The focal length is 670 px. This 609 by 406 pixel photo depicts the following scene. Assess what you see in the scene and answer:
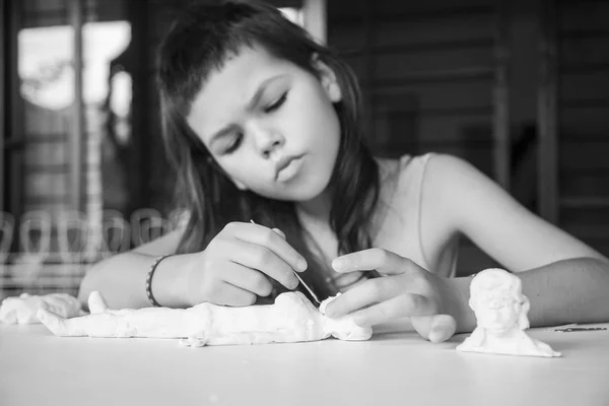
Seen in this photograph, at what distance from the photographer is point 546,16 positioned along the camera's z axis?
3674 mm

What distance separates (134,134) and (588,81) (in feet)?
9.12

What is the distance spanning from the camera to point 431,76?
3.92 meters

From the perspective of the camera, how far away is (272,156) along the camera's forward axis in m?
0.88

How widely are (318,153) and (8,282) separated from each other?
12.0 ft

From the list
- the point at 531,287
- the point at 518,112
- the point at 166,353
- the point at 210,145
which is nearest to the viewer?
the point at 166,353

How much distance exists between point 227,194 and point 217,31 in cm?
27

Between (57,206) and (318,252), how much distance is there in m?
3.90

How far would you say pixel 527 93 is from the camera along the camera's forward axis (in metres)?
3.65

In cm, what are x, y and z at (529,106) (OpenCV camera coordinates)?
(122, -53, 365)

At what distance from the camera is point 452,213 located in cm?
104

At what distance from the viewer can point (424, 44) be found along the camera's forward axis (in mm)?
3975

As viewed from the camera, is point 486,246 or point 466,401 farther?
point 486,246

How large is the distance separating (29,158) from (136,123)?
0.84 m

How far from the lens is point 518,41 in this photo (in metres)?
3.73

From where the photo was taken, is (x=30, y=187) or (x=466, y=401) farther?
(x=30, y=187)

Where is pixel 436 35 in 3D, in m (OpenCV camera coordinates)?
(0.78, -0.99, 3.95)

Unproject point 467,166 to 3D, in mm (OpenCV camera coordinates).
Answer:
(257, -57, 1062)

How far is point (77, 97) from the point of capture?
4398mm

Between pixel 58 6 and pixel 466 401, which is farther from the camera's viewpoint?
pixel 58 6

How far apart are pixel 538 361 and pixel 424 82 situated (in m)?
3.60

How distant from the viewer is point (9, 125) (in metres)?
4.56

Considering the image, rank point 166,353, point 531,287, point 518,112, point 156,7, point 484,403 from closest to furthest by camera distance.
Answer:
point 484,403 → point 166,353 → point 531,287 → point 518,112 → point 156,7
